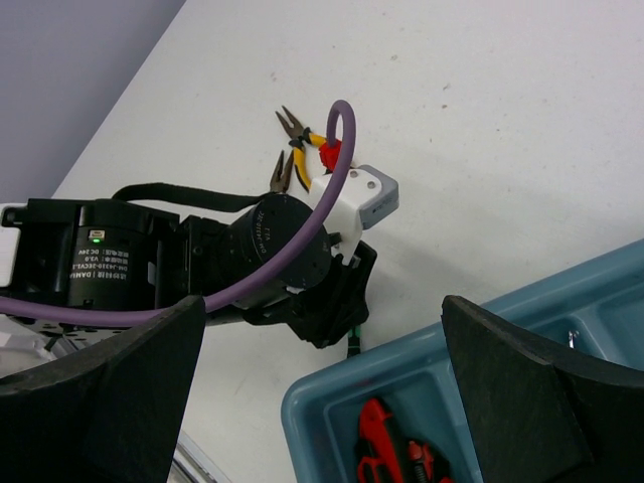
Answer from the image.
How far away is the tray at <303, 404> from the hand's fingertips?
It's 20.9cm.
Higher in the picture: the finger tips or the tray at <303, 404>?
In the picture, the finger tips appear higher than the tray at <303, 404>.
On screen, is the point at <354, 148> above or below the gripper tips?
In the photo, the point at <354, 148> is above the gripper tips.
